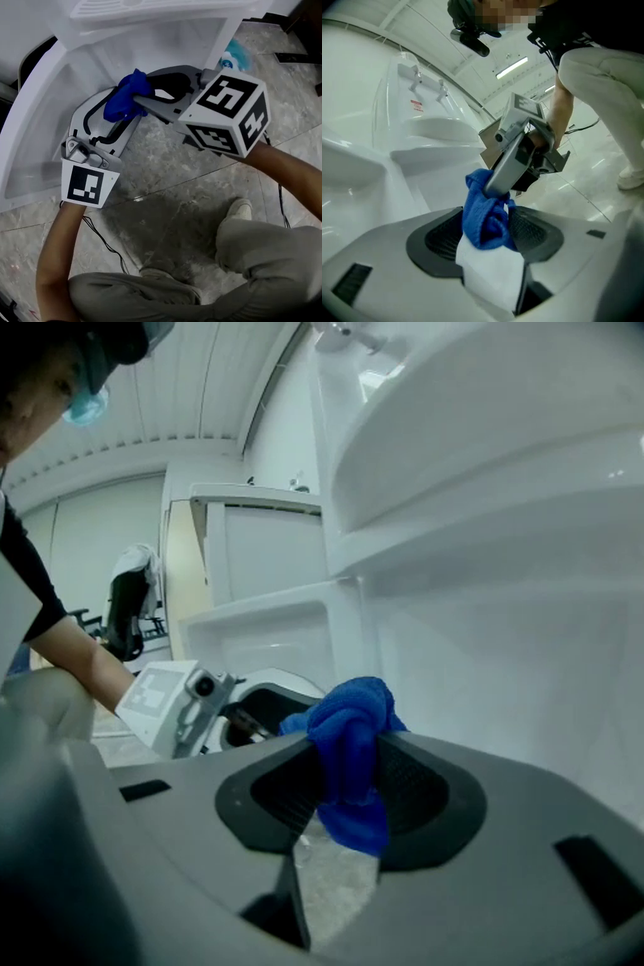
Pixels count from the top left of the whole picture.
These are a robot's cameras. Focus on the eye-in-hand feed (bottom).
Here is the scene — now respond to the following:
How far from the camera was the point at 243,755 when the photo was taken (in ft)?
0.240

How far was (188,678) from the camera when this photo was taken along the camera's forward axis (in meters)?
0.148

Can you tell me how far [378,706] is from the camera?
0.098 metres

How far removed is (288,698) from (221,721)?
0.066m

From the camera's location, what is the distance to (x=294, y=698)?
0.142 meters

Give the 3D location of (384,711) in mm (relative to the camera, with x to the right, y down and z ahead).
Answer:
(34, 38, 99)

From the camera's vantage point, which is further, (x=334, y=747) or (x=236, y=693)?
(x=236, y=693)

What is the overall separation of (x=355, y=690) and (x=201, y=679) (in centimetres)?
13.1

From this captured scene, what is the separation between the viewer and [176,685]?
145 millimetres

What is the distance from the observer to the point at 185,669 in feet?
0.503

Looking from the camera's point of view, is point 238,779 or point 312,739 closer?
point 238,779

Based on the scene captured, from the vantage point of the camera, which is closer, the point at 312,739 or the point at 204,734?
the point at 312,739

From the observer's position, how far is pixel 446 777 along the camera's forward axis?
4.9 centimetres

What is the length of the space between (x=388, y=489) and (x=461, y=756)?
0.451 feet

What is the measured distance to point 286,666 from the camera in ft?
0.858

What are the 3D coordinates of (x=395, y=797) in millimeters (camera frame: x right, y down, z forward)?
(34, 76, 75)

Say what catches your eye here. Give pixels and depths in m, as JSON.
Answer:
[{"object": "cloth", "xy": [349, 755], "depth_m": 0.092}]

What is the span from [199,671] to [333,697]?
0.400 feet
